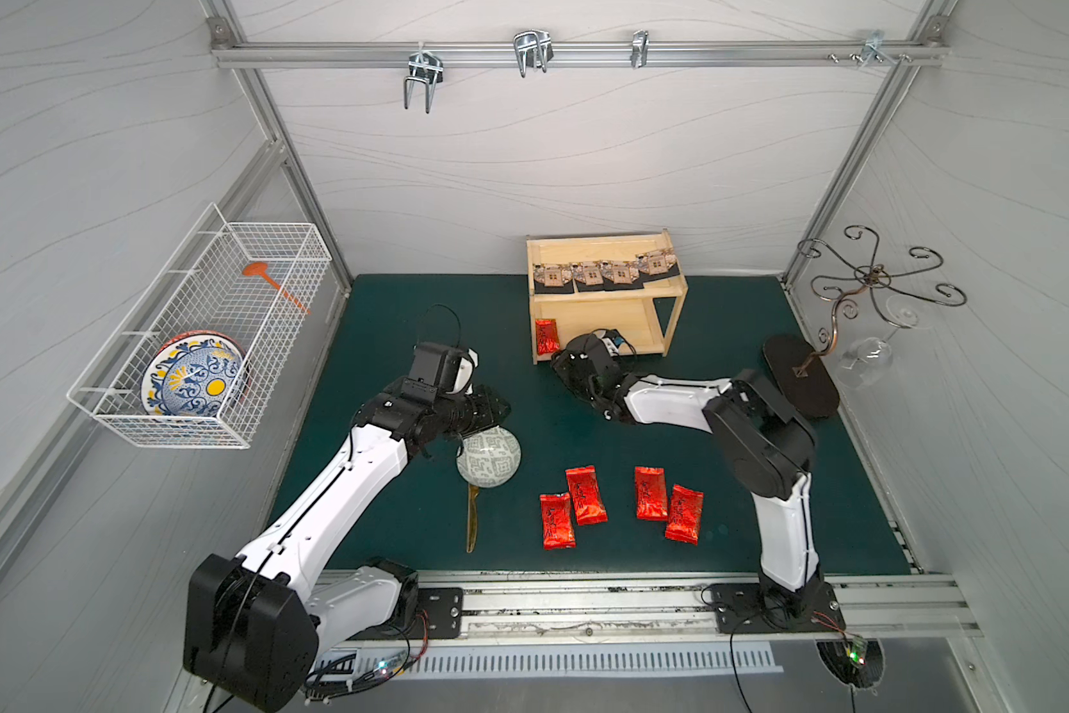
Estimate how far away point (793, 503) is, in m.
0.558
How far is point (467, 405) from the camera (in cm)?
70.2
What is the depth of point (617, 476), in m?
0.898
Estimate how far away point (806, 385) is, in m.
1.015
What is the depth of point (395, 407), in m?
0.578
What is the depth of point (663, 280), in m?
0.932
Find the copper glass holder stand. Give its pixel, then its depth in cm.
(803, 372), 102.5 cm
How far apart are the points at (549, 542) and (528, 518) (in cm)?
6.3
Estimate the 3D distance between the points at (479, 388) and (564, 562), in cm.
34.8
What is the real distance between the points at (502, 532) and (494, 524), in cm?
2.0
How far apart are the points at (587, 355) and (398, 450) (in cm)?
34.2
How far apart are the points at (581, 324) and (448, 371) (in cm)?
51.7
